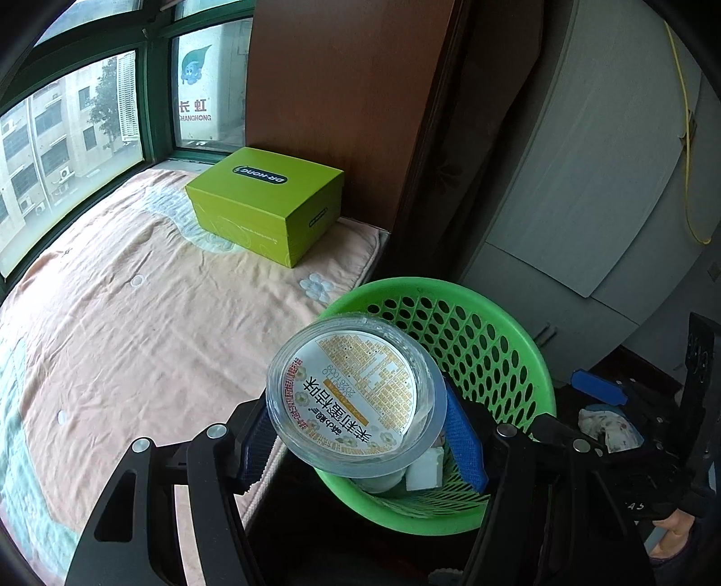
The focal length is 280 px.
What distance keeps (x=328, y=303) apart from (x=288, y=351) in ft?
0.780

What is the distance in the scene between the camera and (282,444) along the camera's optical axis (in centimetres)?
22.6

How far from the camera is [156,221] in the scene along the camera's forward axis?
39.7cm

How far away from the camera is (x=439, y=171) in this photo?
24.81 inches

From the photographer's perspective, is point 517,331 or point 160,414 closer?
point 160,414

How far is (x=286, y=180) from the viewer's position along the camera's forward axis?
0.341 metres

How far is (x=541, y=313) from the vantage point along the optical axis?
2.328 ft

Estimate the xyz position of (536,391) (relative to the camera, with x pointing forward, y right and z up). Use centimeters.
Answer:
(25.5, 19.7, -9.5)

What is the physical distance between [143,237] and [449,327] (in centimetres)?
52.1

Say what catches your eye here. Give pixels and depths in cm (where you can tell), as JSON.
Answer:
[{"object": "green box", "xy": [266, 203], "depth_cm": 31.1}, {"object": "blanket", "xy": [112, 316]}, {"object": "basket", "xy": [518, 334], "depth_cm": 28.9}, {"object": "tub", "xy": [353, 401], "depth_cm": 10.4}]

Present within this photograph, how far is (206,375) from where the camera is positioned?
25.4 centimetres

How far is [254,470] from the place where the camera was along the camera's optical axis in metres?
0.071

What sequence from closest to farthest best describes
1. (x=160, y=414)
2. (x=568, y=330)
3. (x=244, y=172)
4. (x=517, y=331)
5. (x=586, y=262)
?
1. (x=160, y=414)
2. (x=517, y=331)
3. (x=244, y=172)
4. (x=586, y=262)
5. (x=568, y=330)

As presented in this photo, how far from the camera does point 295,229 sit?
0.326 meters

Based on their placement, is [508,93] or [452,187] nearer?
[508,93]

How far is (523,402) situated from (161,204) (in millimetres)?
708

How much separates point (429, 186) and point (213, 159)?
582 mm

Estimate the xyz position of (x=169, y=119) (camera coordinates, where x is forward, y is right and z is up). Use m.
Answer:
(0.530, -0.561, 0.552)
